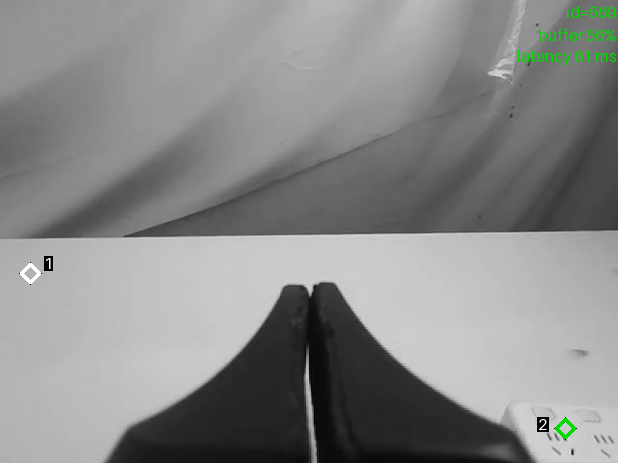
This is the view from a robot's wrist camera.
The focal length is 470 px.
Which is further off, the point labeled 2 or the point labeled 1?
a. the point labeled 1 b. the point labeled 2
a
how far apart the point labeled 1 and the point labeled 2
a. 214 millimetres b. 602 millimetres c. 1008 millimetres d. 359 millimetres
b
